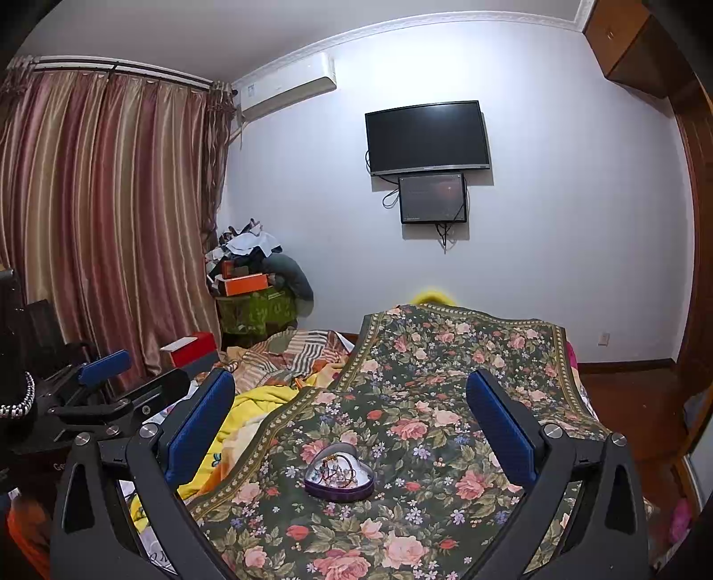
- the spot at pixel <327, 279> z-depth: 1.99 meters
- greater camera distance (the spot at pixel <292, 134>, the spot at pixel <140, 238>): the spot at pixel <292, 134>
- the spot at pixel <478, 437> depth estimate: 0.38 meters
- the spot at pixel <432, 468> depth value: 0.35 meters
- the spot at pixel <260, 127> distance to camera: 1.95 meters
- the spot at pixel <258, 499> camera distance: 0.32 meters
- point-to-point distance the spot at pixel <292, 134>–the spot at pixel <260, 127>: 0.37 meters
